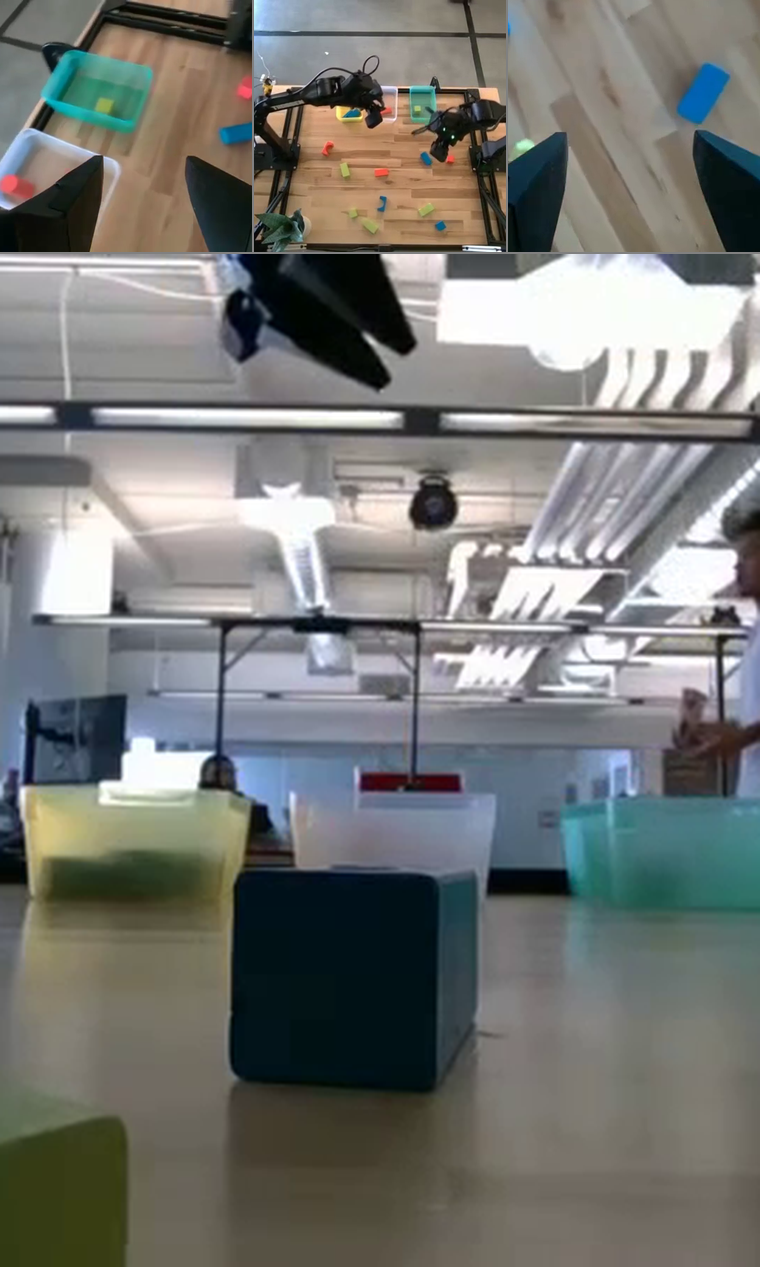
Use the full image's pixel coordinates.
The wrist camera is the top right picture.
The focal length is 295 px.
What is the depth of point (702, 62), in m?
0.334
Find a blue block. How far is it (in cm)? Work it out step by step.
Location: (703, 92)
Opposite edges: (686, 119), (719, 66)
Apparent size = √((719 - 686)² + (119 - 66)²) = 62 px
Actual size ≈ 6.6 cm
Depth = focal length × actual size / apparent size = 295 × 6.6 / 62 = 31.4 cm
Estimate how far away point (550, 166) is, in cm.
8.2
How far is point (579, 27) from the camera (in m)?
0.366
